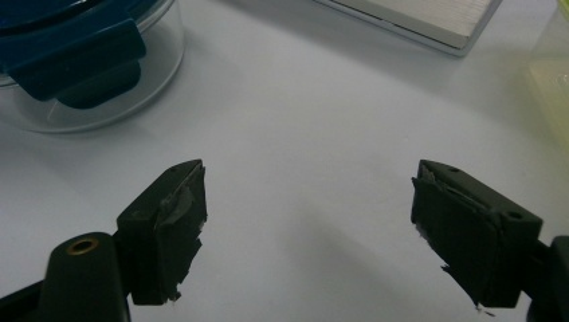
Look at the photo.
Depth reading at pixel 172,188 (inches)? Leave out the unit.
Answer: 3.0
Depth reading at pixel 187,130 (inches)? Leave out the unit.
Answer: 7.0
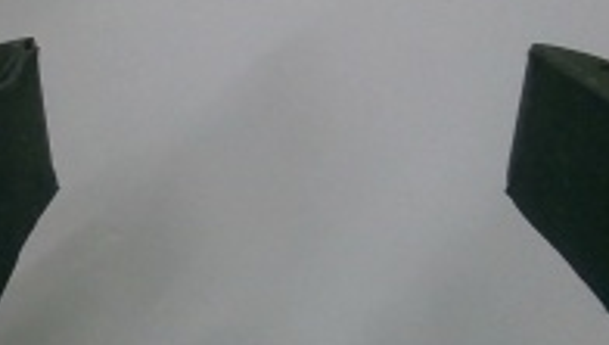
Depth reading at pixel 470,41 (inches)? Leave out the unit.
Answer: 7.6
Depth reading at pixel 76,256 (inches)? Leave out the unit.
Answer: 5.3
